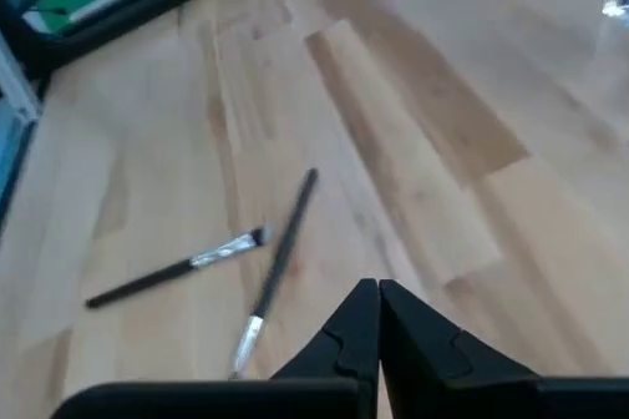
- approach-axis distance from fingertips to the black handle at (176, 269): 13.7 cm
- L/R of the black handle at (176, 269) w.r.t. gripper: left
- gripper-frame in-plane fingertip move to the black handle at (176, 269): left: 11.9 cm and down: 6.2 cm
